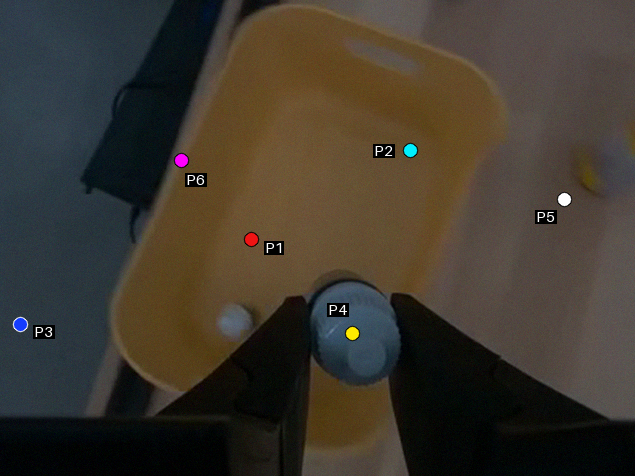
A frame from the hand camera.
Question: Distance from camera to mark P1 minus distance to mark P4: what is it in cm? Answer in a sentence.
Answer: Depth difference is 22.7 cm.

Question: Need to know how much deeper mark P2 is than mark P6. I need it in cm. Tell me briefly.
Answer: 8.0 cm.

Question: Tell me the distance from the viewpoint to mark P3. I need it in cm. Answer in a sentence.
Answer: I'd say 115.0 cm.

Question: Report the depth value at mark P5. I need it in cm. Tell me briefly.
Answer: About 31.4 cm.

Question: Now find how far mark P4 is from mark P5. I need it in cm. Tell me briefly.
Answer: 27.3 cm or so.

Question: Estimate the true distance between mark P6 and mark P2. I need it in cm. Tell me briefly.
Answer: About 15.0 cm.

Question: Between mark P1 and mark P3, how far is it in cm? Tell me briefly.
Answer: ~108.0 cm

